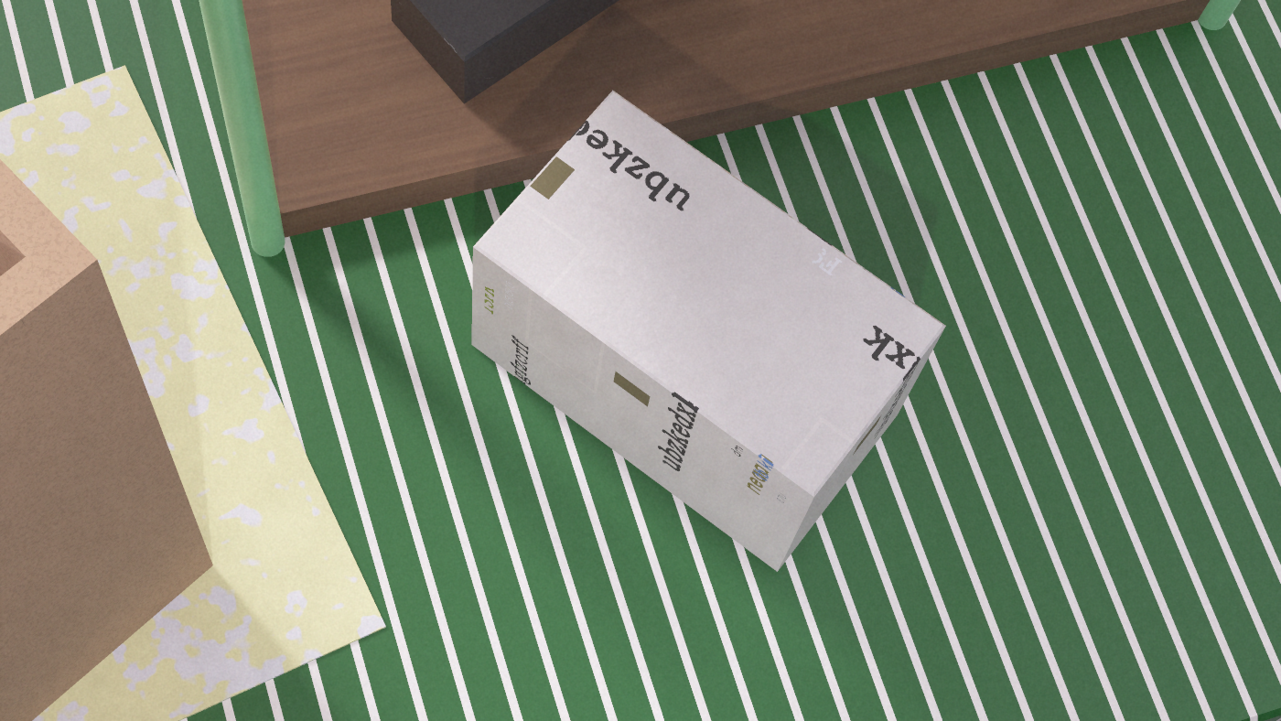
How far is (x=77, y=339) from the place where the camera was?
0.45 m

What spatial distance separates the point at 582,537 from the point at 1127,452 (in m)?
0.18

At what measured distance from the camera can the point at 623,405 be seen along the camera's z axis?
624 mm

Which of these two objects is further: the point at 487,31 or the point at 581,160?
the point at 487,31

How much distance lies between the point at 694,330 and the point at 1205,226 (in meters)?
0.21

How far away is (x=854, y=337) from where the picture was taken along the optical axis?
0.60 metres

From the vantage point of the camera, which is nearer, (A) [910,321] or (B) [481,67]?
(A) [910,321]

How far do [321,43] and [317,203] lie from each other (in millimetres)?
58

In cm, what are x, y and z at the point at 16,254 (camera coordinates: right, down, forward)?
(-13.0, -2.2, 44.0)

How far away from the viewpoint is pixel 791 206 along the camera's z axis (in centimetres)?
69.8

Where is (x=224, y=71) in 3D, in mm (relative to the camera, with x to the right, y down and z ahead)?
(-111, -77, 567)

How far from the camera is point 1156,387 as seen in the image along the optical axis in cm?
68.4

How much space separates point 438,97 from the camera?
68.3 centimetres

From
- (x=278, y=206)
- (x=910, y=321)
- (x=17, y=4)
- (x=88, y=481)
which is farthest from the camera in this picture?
(x=17, y=4)

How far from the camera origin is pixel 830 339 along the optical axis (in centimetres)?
59.9

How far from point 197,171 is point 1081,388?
293 mm

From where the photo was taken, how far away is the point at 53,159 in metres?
0.68
